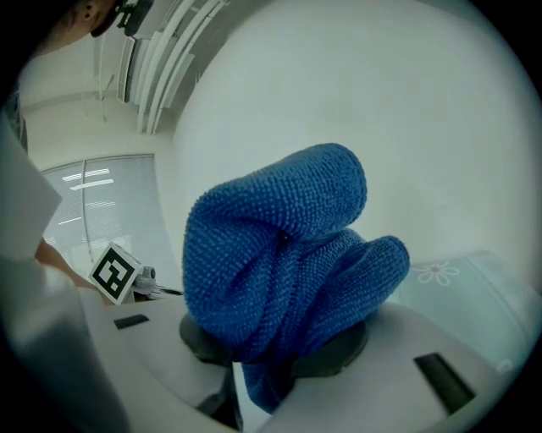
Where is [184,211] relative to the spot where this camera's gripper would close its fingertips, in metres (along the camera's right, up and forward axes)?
(-1.093, 0.105, 1.299)

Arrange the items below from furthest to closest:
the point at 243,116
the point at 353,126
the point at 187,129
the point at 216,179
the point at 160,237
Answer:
the point at 160,237 > the point at 187,129 > the point at 216,179 > the point at 243,116 > the point at 353,126

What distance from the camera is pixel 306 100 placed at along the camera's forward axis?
15.52 inches

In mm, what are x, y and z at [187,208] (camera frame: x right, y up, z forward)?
(-993, 78, 1332)

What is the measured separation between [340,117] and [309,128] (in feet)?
0.40

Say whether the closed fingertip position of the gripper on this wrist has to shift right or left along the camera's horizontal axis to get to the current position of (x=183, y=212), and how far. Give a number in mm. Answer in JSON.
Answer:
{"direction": "left", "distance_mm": 1120}

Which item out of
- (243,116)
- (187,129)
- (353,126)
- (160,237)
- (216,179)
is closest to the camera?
(353,126)

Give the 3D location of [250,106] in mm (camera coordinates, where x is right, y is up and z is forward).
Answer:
(-120, 579, 559)

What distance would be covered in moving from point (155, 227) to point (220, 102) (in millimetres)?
1571

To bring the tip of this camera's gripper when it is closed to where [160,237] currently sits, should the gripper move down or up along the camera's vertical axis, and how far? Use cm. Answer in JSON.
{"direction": "down", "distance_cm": 22.5}

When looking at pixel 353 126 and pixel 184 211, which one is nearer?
pixel 353 126

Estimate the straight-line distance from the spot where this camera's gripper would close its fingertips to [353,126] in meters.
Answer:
0.49

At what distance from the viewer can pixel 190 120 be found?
1.04 m

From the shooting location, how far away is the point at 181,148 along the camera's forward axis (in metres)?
1.26

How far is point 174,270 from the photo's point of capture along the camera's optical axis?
1298 mm

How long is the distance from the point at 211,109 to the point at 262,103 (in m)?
0.57

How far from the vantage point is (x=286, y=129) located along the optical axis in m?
0.48

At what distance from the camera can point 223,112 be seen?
694mm

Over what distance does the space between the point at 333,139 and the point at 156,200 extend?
6.453 feet

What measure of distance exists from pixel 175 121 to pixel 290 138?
208.0 cm

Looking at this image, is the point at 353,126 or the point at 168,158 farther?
the point at 168,158

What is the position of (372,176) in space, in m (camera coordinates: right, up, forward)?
(0.311, 0.122, 0.333)

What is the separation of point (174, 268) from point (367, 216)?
1931 millimetres

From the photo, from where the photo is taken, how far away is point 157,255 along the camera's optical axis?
4.026 feet

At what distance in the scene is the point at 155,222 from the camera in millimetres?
1285

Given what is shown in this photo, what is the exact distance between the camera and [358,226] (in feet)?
1.27

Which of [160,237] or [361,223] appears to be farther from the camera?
[160,237]
